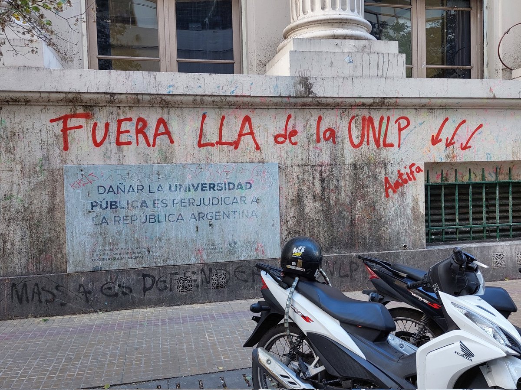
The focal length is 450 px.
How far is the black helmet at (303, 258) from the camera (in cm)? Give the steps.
Edge pixels: (307, 236), (307, 279)
Physical size ≈ 28.7 cm
Apparent size = 279 − 236 = 43 px
Depth = focal length × physical size / apparent size = 450 × 28.7 / 43 = 300.3 cm
